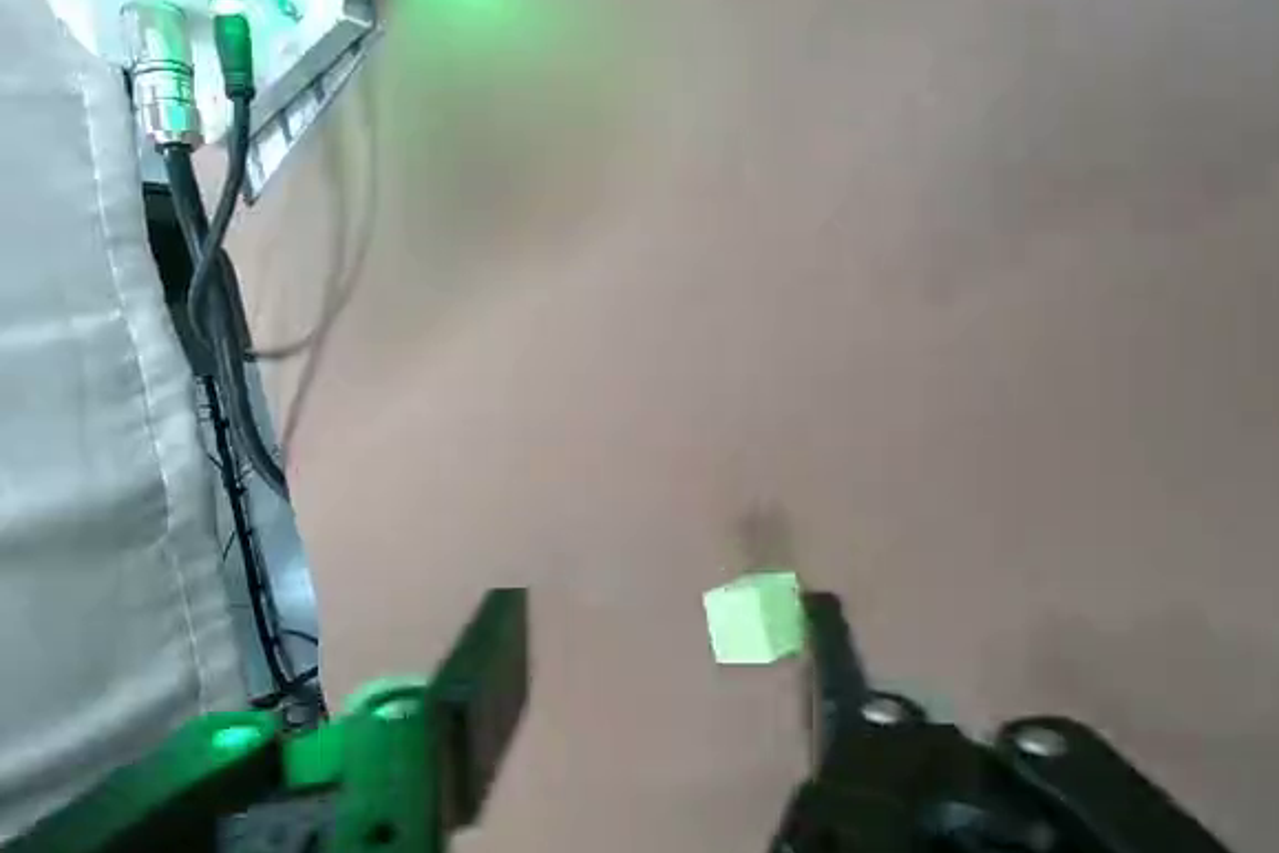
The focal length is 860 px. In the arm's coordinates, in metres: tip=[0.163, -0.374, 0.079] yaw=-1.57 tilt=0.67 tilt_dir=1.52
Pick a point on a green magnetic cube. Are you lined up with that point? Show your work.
Green magnetic cube: at (754, 611)
Going straight down, the gripper lands at: (882, 525)
Error right in the picture ≈ -0.026 m
Error up in the picture ≈ -0.023 m
Picture right, in the arm's axes = (cos(yaw), sin(yaw)) = (cos(-1.57), sin(-1.57)) = (0.001, -1.000)
Picture up, in the arm's axes = (-sin(yaw), cos(yaw)) = (1.000, 0.001)
Move = error right × picture right + error up × picture up = -0.026 × (0.001, -1.000) + (-0.023) × (1.000, 0.001) = (-0.023, 0.026) m
New position = tip + move = (0.163, -0.374) + (-0.023, 0.026) = (0.140, -0.348) m
Length of the move = √((-0.023)² + 0.026²) = 0.035 m
Lined up (within 0.02 m)? 0.035 ≥ 0.02, so no
